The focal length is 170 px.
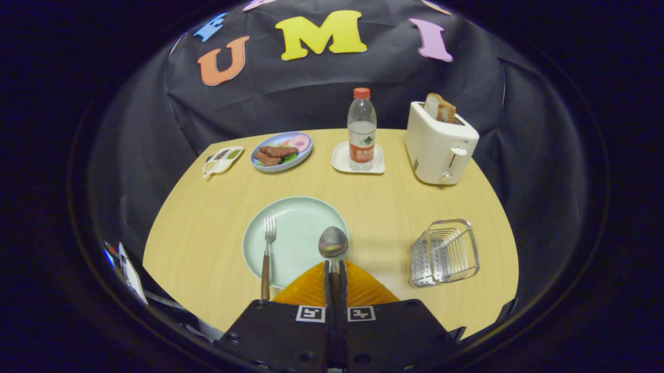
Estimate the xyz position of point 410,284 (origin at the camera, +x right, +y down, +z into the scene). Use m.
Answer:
(0.128, 0.184, 0.225)

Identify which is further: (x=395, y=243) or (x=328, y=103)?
(x=328, y=103)

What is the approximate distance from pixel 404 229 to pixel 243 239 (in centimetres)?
33.1

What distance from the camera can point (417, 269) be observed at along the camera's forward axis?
239 mm

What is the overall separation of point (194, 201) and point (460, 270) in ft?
2.51

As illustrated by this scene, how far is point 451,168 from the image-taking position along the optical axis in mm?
321

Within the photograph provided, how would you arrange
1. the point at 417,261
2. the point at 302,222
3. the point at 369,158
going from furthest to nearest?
the point at 369,158 → the point at 302,222 → the point at 417,261

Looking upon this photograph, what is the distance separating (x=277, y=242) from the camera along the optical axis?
30.7 cm

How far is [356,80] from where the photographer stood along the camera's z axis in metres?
0.53

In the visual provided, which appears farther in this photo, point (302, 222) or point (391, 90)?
point (391, 90)

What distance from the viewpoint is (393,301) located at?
71 millimetres

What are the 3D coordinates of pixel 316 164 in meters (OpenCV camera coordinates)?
(-0.061, -0.091, 0.482)

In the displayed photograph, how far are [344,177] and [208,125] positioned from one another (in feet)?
2.92

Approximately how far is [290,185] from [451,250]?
1.378 feet

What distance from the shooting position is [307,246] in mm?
299

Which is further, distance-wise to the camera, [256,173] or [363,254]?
[256,173]

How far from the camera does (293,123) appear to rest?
70.7 centimetres

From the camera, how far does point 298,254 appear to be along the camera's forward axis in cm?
28.8

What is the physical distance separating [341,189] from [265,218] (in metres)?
0.19

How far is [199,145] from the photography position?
0.78 metres

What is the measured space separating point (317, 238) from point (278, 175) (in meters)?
0.26

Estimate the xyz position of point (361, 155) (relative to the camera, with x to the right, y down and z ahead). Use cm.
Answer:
(5.9, -10.1, 39.1)

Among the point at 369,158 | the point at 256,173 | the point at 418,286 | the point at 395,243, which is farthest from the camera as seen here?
the point at 256,173
